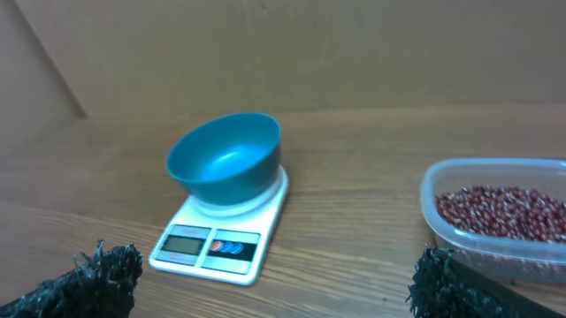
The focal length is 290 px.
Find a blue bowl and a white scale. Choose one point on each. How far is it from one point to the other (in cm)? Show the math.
Blue bowl: pixel (223, 159), depth ≈ 48.1 cm
White scale: pixel (213, 243), depth ≈ 37.3 cm
Difference across the image ≈ 10.9 cm
Depth difference = 48.1 - 37.3 = 10.8 cm
Straight-line distance = √(difference across the image² + depth difference²) = √(10.9² + 10.8²) = 15.3 cm
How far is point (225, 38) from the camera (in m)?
0.62
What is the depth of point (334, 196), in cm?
42.2
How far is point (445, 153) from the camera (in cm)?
44.8
